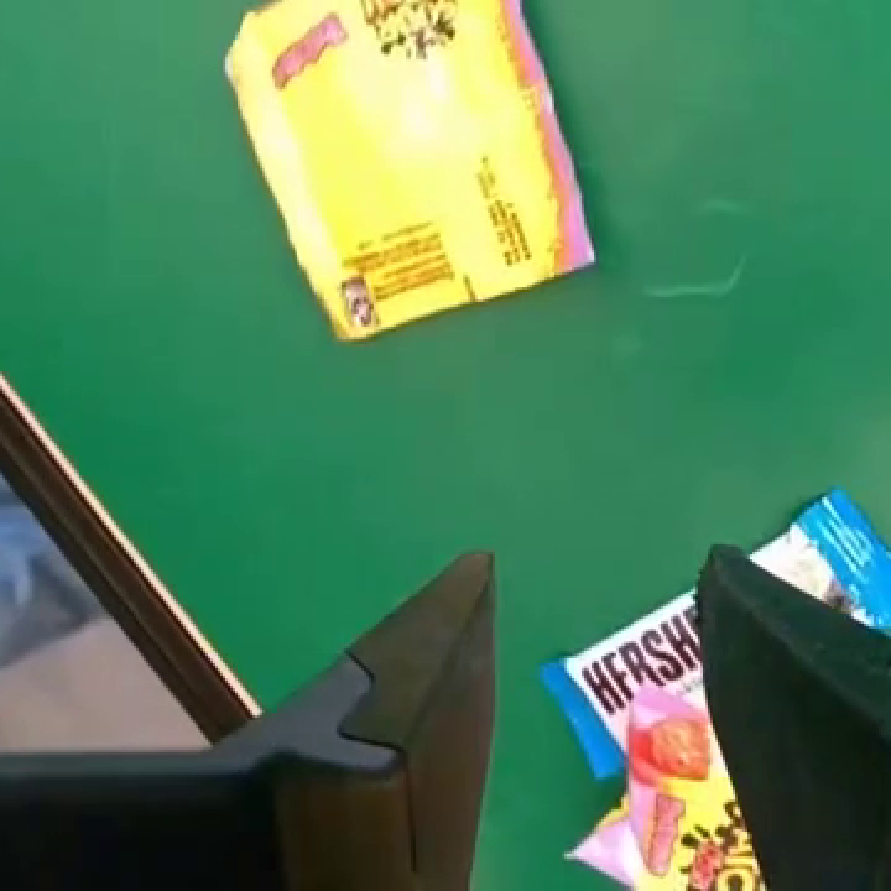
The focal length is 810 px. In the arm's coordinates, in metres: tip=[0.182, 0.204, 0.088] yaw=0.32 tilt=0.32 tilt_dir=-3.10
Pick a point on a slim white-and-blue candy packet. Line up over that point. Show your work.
Slim white-and-blue candy packet: pixel (830, 558)
Going straight down, the gripper lands at: (686, 428)
Error right in the image ≈ 0.035 m
Error up in the image ≈ -0.027 m
Image right, in the arm's axes = (cos(yaw), sin(yaw)) = (cos(0.32), sin(0.32)) = (0.949, 0.315)
Image up, in the arm's axes = (-sin(yaw), cos(yaw)) = (-0.315, 0.949)
Move = error right · image right + error up · image up = 0.035 · (0.949, 0.315) + (-0.027) · (-0.315, 0.949) = (0.042, -0.015) m
New position = tip + move = (0.182, 0.204) + (0.042, -0.015) = (0.224, 0.189) m
Distance to move = √(0.042² + (-0.015)²) = 0.045 m
Lined up before the move (within 0.02 m)? 0.045 ≥ 0.02, so no
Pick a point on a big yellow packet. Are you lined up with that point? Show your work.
Big yellow packet: pixel (392, 87)
Going straight down, the gripper lands at: (686, 428)
Error right in the image ≈ -0.071 m
Error up in the image ≈ 0.077 m
Image right, in the arm's axes = (cos(yaw), sin(yaw)) = (cos(0.32), sin(0.32)) = (0.949, 0.315)
Image up, in the arm's axes = (-sin(yaw), cos(yaw)) = (-0.315, 0.949)
Move = error right · image right + error up · image up = -0.071 · (0.949, 0.315) + 0.077 · (-0.315, 0.949) = (-0.092, 0.051) m
New position = tip + move = (0.182, 0.204) + (-0.092, 0.051) = (0.090, 0.255) m
Distance to move = √((-0.092)² + 0.051²) = 0.105 m
Lined up (within 0.02 m)? 0.105 ≥ 0.02, so no
